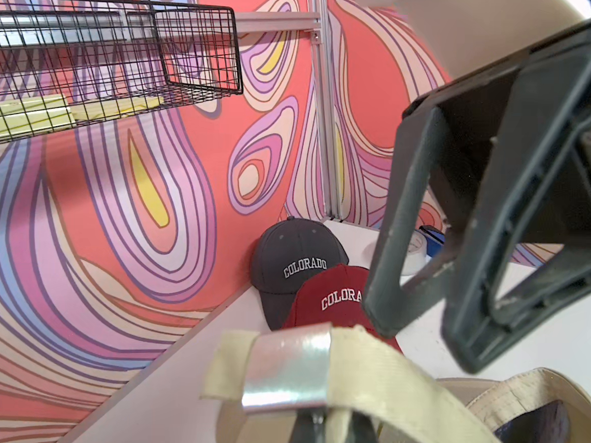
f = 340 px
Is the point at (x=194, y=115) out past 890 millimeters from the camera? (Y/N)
N.
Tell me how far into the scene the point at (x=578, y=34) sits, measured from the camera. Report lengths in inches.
Around 3.9 inches.
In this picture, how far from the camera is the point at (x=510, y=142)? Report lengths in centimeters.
Around 9.4 centimeters.
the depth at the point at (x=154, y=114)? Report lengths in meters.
Around 0.538 meters.
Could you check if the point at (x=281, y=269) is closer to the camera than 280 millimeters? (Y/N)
N.
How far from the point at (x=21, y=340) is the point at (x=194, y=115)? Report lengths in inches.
Around 14.5 inches.
